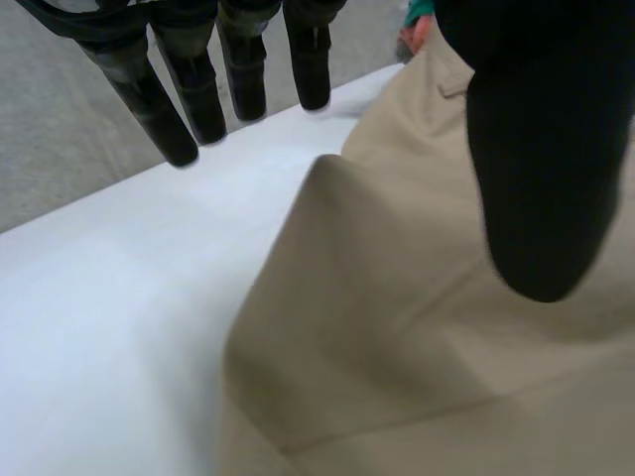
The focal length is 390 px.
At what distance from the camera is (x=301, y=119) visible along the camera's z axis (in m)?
0.703

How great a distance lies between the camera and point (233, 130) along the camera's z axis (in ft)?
2.364
